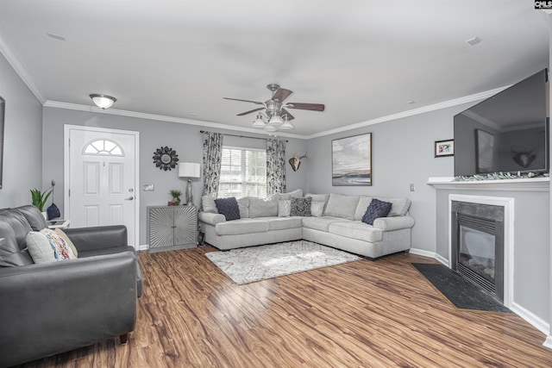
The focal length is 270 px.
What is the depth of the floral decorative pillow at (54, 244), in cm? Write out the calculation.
Edge pixels: (26, 245), (74, 245)
True span: about 34.3 cm
Span in the image = 74 - 26 = 48 px
Depth = focal length * true span / span in the image = 270 * 34.3 / 48 = 192.9 cm
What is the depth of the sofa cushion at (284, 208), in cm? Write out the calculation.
Edge pixels: (284, 199), (284, 217)
True span: about 37.5 cm
Span in the image = 217 - 199 = 18 px
Depth = focal length * true span / span in the image = 270 * 37.5 / 18 = 562.5 cm
